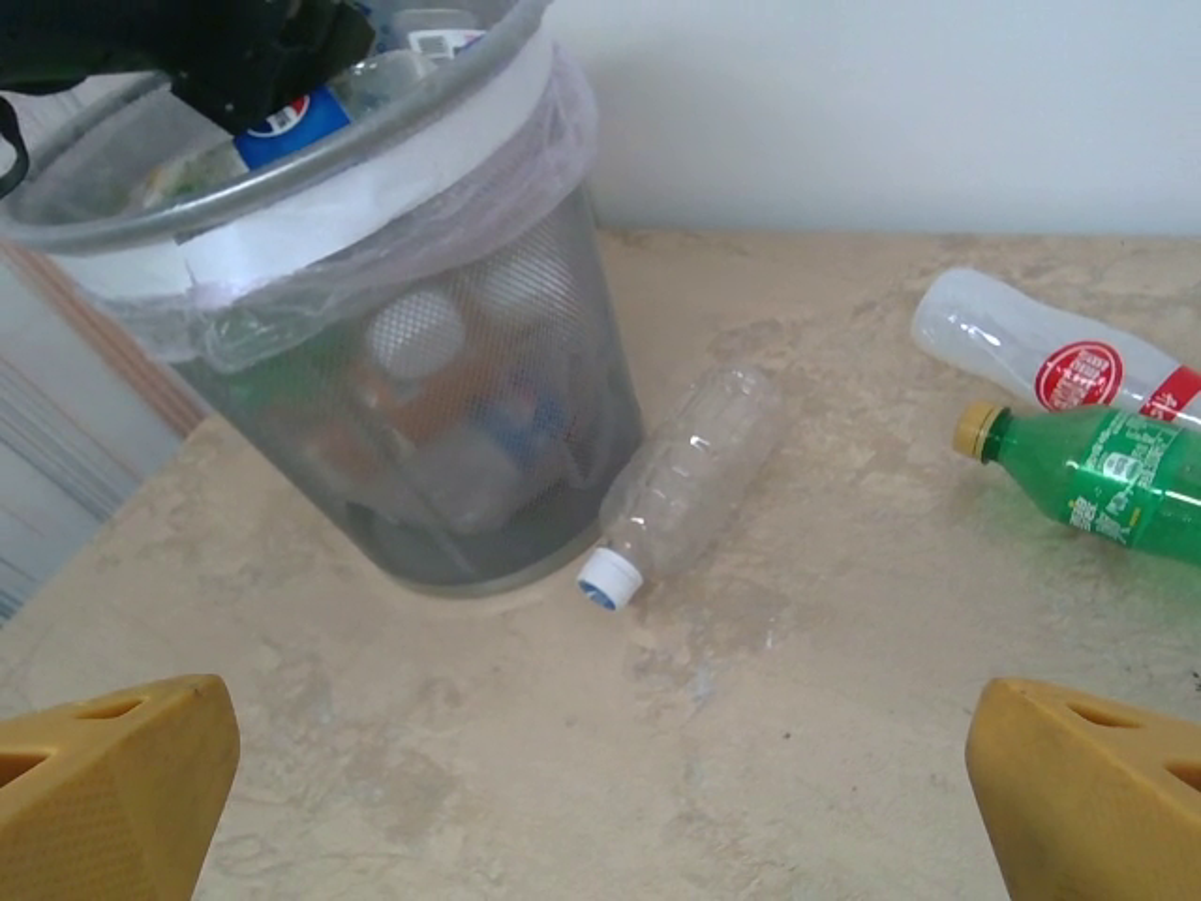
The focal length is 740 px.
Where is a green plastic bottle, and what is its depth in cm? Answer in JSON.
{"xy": [1089, 472], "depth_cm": 33.9}
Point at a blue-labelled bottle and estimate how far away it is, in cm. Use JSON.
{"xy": [303, 117], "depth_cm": 27.5}
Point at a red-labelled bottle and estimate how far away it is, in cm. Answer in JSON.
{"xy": [1051, 359], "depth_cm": 39.6}
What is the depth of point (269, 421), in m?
0.341
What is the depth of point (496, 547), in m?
0.422
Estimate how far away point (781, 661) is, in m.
0.376
